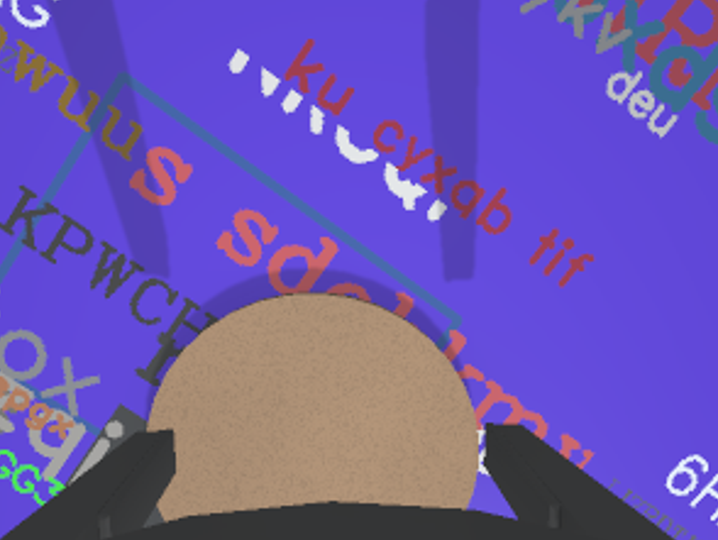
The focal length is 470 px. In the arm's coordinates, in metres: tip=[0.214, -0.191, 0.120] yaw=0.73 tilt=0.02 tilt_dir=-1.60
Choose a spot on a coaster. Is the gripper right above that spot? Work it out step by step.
Coaster: at (316, 411)
Going straight down, the gripper lands at: (331, 411)
Offset right in the image ≈ -0.004 m
Offset up in the image ≈ 0.000 m
Image right, in the arm's axes = (cos(yaw), sin(yaw)) = (cos(0.73), sin(0.73)) = (0.745, 0.667)
Image up, in the arm's axes = (-sin(yaw), cos(yaw)) = (-0.667, 0.745)
Move = offset right × image right + offset up × image up = -0.004 × (0.745, 0.667) + 0.000 × (-0.667, 0.745) = (-0.003, -0.003) m
New position = tip + move = (0.214, -0.191) + (-0.003, -0.003) = (0.211, -0.194) m
Length of the move = √((-0.003)² + (-0.003)²) = 0.004 m
Lined up (within 0.02 m)? 0.004 < 0.02, so yes
